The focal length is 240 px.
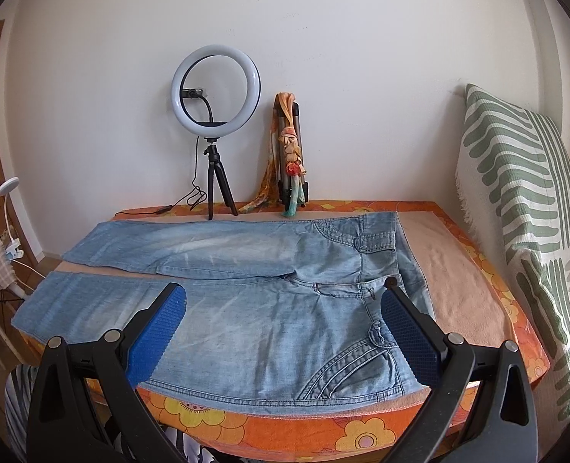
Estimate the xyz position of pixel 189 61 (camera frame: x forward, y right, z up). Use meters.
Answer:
(0.463, -0.250, 0.443)

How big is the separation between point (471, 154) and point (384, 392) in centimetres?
64.4

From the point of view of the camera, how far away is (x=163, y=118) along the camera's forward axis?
2.043 feet

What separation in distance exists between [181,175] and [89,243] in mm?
407

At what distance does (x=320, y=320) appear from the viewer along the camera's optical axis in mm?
346

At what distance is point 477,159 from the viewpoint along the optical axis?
0.478 metres

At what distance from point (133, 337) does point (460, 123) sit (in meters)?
0.876

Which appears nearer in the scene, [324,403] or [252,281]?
[324,403]

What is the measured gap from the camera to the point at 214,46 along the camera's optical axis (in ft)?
1.413

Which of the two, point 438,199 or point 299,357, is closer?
point 299,357

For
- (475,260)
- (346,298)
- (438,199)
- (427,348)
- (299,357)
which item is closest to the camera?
(427,348)

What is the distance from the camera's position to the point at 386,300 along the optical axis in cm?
10.2

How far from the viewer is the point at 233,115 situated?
2.004 feet

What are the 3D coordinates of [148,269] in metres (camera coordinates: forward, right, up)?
(0.479, -0.317, -0.092)

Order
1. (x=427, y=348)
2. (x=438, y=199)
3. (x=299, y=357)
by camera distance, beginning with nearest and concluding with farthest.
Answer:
(x=427, y=348)
(x=299, y=357)
(x=438, y=199)

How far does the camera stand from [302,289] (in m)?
0.401

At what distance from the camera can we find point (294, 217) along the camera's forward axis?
2.108 ft

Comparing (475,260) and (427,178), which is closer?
(475,260)

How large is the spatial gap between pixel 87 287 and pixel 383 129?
2.970 ft

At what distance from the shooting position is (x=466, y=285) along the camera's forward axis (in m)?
0.370

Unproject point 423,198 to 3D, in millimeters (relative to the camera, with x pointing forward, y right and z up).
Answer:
(702, 475, 107)

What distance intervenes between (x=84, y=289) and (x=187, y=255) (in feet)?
0.982

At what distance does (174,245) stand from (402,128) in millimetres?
718
